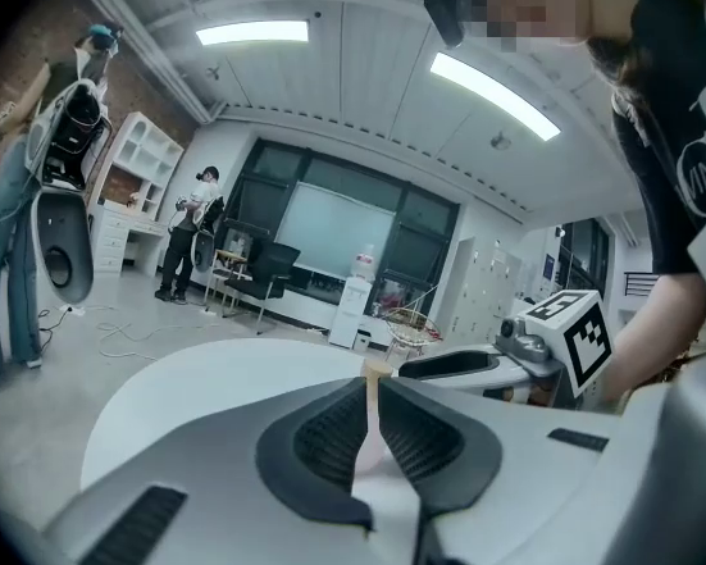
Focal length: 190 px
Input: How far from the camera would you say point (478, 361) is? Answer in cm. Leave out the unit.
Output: 17.3
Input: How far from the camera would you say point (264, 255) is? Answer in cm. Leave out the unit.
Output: 220.7
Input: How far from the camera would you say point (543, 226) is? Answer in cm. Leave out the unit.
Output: 214.5
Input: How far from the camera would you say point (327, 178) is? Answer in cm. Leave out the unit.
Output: 281.0
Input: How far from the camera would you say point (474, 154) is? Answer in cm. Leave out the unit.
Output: 193.3
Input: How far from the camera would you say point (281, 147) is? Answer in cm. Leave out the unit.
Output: 274.8
